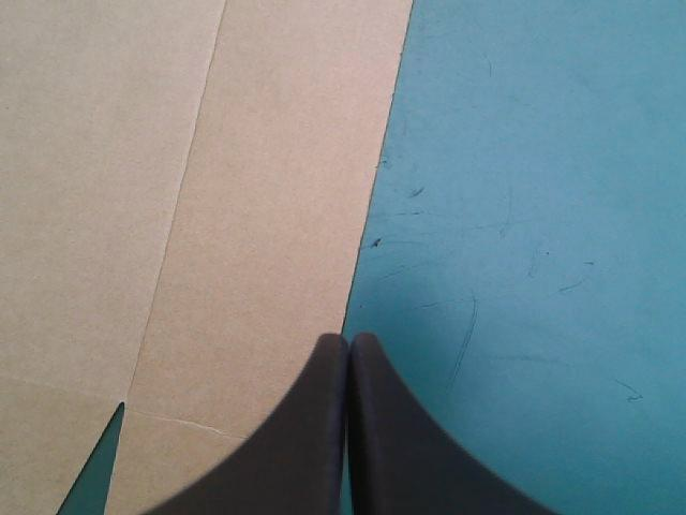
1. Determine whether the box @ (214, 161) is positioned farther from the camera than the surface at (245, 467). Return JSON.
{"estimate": true}
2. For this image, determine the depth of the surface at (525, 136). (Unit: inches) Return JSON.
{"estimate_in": 10.4}
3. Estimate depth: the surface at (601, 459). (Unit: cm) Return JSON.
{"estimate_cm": 24.6}
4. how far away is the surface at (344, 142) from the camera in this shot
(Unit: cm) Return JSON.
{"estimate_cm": 27.1}
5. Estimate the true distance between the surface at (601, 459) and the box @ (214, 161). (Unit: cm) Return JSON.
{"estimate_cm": 23.5}
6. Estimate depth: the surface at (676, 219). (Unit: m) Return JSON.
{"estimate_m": 0.254}
